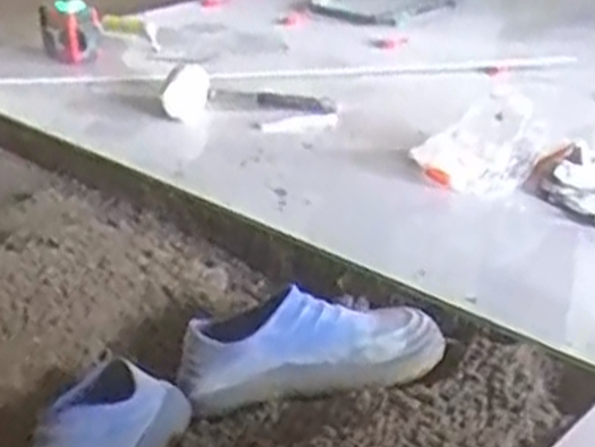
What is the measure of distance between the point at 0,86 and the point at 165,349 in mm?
894

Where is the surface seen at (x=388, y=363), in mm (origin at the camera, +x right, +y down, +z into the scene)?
(89, 138, 917)

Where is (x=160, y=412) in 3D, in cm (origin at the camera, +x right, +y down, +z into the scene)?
(-12.2, 16.9, 85.2)

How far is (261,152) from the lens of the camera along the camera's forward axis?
4.876 feet

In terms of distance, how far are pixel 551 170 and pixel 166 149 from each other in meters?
0.648

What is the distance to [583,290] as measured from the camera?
1359mm

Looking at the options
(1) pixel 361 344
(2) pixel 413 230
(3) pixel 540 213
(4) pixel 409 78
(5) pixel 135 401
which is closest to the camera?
(5) pixel 135 401

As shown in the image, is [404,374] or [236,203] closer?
[404,374]

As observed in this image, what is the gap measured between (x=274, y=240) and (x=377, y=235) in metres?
0.359

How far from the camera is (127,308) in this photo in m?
1.028

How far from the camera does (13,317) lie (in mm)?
959

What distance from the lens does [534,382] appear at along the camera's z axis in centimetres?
90.0

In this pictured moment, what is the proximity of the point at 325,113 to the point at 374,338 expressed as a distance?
63.7cm

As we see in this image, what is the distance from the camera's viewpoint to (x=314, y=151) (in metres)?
1.407

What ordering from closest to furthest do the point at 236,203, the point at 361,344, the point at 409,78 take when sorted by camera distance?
1. the point at 361,344
2. the point at 236,203
3. the point at 409,78

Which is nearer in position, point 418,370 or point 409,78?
point 418,370

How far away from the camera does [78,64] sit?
1.767m

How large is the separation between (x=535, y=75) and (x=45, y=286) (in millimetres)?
1003

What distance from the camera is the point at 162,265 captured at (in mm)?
1174

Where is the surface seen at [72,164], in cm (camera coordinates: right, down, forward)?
(-35.2, -9.3, 149.5)

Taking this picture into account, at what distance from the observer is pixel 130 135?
1.601 metres

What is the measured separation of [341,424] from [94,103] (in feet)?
3.324

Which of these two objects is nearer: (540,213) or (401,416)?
(401,416)
